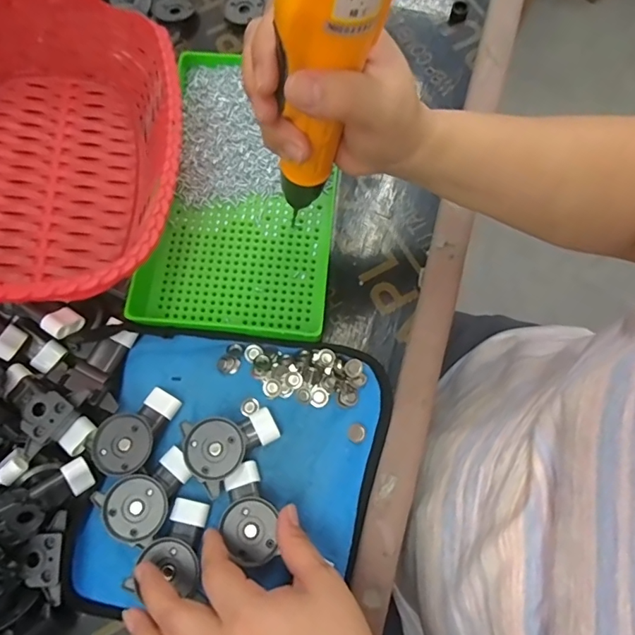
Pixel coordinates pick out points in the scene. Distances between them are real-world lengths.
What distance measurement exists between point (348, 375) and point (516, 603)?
0.578ft

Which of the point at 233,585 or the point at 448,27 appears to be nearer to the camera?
the point at 233,585

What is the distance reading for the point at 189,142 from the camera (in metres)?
0.405

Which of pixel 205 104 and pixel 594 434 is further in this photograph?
pixel 205 104

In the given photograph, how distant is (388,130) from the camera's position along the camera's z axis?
23.1 cm

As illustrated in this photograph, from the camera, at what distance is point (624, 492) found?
0.216 metres

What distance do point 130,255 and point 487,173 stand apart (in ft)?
0.738

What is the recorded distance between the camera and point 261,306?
37.6 cm

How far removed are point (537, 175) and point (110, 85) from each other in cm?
37.2

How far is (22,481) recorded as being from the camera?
0.327m

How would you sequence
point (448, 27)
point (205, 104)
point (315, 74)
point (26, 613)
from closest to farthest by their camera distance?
point (315, 74) → point (26, 613) → point (205, 104) → point (448, 27)

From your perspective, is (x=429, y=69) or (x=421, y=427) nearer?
(x=421, y=427)

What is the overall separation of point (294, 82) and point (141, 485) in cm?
27.4

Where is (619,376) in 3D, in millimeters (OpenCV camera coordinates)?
(155, 30, 243)

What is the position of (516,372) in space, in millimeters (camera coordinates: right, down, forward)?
(162, 45, 386)

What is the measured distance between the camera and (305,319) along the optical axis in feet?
1.217

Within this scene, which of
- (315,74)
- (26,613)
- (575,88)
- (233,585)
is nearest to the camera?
(315,74)

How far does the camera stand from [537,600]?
267 mm

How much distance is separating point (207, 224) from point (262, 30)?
0.204 m

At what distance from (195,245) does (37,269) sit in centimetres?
11.5

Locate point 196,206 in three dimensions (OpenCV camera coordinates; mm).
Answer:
(-102, -93, 397)

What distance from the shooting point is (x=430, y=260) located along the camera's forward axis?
1.278ft

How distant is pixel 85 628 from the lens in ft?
1.084
